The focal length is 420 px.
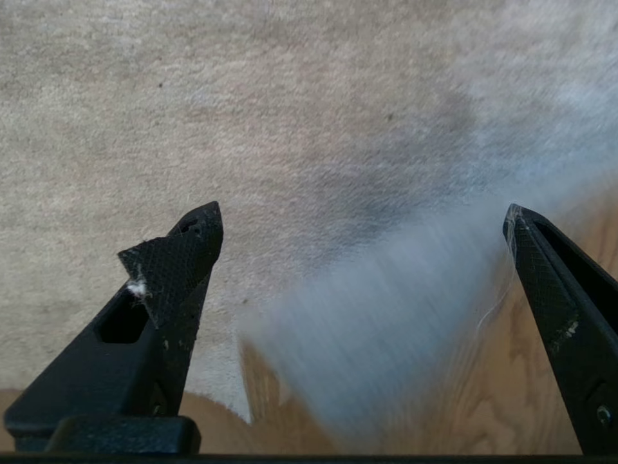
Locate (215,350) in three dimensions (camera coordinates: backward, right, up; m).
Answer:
(-0.438, -0.094, -0.122)

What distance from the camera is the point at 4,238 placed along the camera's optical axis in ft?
1.221

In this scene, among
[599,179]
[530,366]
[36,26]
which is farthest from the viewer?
[530,366]

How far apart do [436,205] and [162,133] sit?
225 mm

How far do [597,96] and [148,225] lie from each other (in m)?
0.376

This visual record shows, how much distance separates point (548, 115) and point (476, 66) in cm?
7.6

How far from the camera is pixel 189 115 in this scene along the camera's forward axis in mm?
314

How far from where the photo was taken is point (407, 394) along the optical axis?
1.635 feet

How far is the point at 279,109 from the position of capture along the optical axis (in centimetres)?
31.1

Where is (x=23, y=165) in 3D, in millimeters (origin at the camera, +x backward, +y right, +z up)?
(-337, -220, 51)

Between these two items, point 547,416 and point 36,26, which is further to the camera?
point 547,416

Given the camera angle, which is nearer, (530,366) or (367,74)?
(367,74)

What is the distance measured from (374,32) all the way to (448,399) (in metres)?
0.434

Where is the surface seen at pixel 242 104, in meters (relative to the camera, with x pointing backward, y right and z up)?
(-0.309, -0.047, 0.093)

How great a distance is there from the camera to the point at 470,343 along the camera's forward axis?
1.506ft

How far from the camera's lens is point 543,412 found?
1.751 ft

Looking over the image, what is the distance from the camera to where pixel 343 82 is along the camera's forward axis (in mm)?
303

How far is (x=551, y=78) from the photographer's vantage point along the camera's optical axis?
0.307 metres

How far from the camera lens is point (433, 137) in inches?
12.81

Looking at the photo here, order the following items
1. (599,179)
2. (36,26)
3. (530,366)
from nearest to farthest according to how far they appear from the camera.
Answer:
(36,26)
(599,179)
(530,366)

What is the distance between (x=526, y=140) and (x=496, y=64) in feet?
0.228

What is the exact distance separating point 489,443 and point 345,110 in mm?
507

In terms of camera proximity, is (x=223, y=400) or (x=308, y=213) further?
(x=223, y=400)
